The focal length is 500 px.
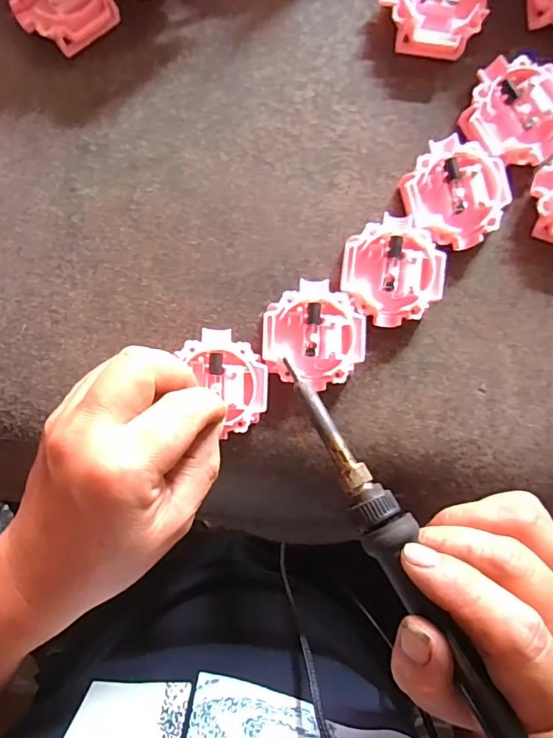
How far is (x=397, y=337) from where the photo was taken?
0.937ft

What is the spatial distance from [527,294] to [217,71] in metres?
0.206

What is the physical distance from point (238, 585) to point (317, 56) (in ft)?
1.201

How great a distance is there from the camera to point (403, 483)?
28.6 cm

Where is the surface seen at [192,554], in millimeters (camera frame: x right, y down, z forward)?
(-88, 194, 492)

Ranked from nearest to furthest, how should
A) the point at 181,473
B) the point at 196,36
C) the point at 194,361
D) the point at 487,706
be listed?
the point at 487,706 < the point at 181,473 < the point at 194,361 < the point at 196,36

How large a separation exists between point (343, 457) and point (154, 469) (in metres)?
0.079

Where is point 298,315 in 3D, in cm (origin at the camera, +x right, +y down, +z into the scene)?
(1.0, -2.5, 26.7)

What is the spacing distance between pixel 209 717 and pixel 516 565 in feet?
0.637

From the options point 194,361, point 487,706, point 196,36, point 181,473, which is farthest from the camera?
point 196,36

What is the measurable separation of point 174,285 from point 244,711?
0.822 feet

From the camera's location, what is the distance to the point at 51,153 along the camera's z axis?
10.76 inches

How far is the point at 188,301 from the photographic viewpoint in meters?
0.274

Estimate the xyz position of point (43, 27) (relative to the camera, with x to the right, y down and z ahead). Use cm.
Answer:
(-11.9, -16.8, 26.9)

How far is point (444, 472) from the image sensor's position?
0.934ft

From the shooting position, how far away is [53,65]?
0.281 metres

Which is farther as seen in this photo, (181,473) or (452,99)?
(452,99)

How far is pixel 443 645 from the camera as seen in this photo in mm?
175

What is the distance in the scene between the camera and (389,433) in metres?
0.280

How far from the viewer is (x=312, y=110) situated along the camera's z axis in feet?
0.962

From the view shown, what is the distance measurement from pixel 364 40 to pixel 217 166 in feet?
0.339

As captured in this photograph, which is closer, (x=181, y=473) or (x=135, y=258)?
(x=181, y=473)

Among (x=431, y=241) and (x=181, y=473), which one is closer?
(x=181, y=473)
